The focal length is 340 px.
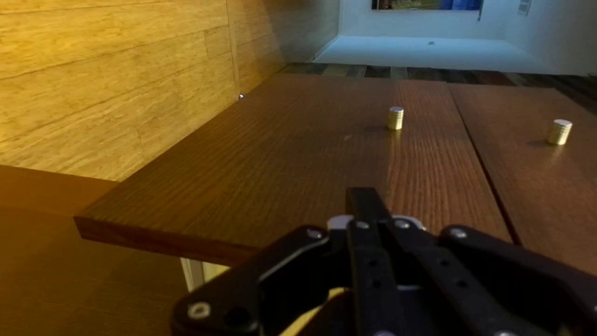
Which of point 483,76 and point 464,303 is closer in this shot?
point 464,303

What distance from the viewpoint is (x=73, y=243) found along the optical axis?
1.622 ft

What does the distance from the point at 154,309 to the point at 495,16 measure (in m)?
4.993

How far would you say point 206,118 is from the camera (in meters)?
1.690

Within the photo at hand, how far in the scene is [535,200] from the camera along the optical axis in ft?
0.659

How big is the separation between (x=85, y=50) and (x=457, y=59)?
3.157 metres

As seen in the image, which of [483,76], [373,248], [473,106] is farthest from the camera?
[483,76]

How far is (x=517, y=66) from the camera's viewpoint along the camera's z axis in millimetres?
2985

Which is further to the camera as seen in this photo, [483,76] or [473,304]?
[483,76]

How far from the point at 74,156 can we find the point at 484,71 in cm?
289.2

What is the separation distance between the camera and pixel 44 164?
0.911m

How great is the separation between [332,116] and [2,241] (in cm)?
51.8

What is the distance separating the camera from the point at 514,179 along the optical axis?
0.729 feet

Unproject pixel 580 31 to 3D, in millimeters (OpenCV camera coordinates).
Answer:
(2669, -1315, 3268)

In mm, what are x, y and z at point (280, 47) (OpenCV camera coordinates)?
(-159, -950, 2655)

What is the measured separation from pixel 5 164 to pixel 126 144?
39.3 centimetres

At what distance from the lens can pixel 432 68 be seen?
9.419ft

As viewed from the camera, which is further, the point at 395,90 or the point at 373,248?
the point at 395,90

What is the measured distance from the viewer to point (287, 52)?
2.850m

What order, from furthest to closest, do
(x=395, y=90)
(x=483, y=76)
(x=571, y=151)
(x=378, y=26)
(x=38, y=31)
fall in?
(x=378, y=26) > (x=483, y=76) > (x=38, y=31) > (x=395, y=90) > (x=571, y=151)

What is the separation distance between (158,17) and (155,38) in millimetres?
80

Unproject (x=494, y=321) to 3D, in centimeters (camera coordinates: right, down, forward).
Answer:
(4.1, 3.2, 7.3)

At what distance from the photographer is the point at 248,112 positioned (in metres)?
0.337
